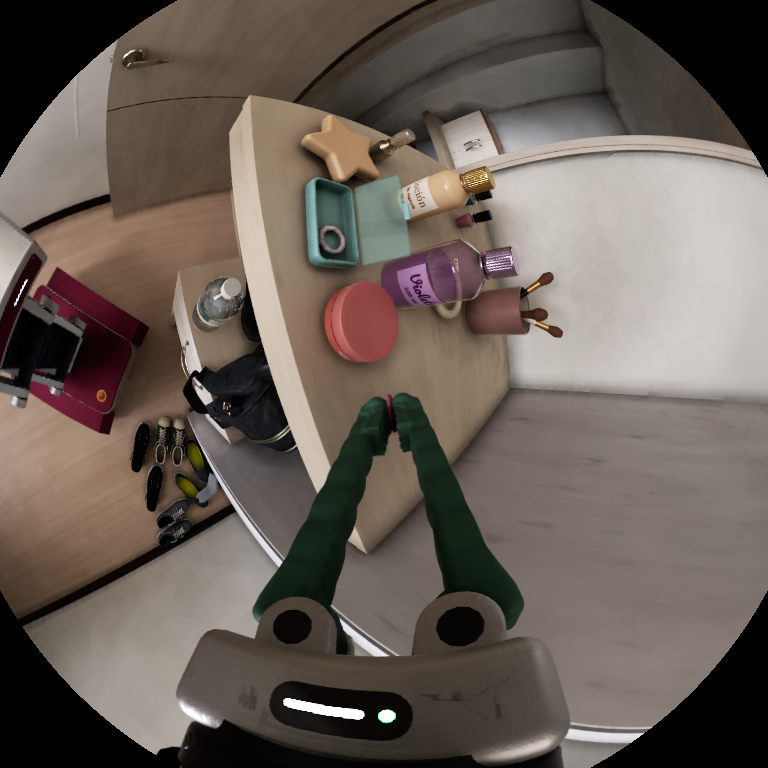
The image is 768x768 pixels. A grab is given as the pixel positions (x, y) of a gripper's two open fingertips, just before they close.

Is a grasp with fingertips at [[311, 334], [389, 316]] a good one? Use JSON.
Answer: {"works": false, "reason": "blocked"}

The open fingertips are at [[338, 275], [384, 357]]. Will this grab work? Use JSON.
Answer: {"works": true}

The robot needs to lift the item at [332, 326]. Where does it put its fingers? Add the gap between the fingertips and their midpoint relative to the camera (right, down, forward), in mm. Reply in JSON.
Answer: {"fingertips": [[348, 273], [366, 374]], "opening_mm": 85, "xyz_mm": [-22, -49, 210]}

